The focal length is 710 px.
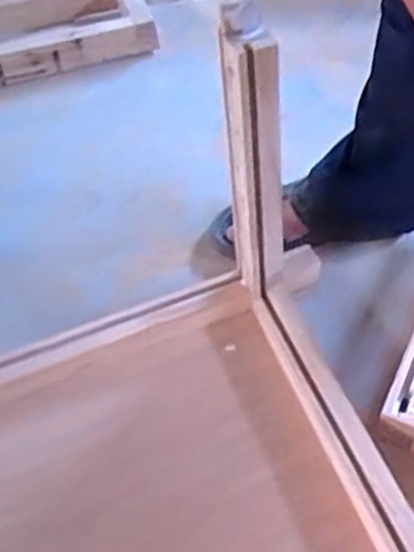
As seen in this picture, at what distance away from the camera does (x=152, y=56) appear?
1274mm

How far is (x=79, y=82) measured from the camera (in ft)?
4.03

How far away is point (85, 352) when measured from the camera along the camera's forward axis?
0.84m

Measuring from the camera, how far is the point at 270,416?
810mm

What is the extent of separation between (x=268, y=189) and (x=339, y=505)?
32.6 cm

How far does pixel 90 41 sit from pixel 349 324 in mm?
680

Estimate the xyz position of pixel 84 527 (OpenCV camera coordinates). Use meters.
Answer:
(-0.116, 0.241, 0.738)

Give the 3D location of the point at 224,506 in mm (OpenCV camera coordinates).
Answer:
(20, 230, 753)

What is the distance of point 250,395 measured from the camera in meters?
0.83

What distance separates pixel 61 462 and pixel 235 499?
0.19 metres

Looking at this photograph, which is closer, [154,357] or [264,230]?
[264,230]

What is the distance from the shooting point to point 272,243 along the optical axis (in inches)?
30.75

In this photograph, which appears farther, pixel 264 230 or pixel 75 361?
pixel 75 361

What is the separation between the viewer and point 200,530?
2.423 ft

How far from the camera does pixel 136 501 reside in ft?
2.48

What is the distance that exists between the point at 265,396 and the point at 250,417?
0.03m

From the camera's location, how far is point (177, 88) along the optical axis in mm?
1279

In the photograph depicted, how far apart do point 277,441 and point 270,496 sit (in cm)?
5.9

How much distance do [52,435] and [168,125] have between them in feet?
2.11

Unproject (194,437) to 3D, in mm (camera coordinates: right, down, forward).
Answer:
(-11, 172, 800)
